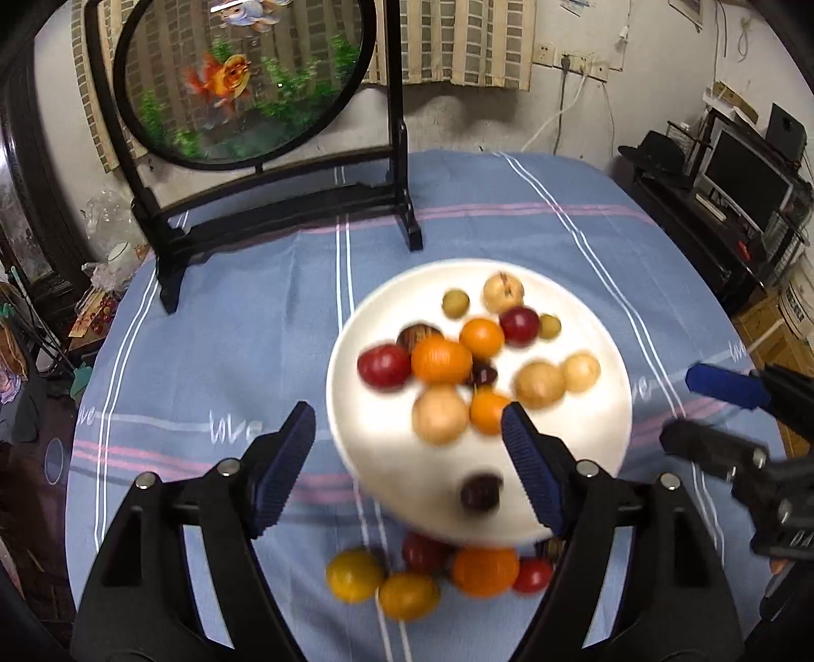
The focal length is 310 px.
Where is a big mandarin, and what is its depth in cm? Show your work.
Pixel: (442, 359)
Edge pixels: (411, 358), (472, 360)
Size in the image = √((472 − 411)² + (360 − 358)²) = 61 px
Real size ≈ 4.3 cm
Distance from the camera = focal length × real size / size in the image = 310 × 4.3 / 61 = 21.9 cm
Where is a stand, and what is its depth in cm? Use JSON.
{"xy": [179, 249], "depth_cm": 34.4}
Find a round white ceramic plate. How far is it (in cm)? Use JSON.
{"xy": [416, 479], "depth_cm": 20.4}
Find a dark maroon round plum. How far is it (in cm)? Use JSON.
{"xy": [518, 323], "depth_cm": 25.3}
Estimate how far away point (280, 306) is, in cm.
31.6
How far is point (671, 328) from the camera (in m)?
0.272
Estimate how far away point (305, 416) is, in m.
0.104
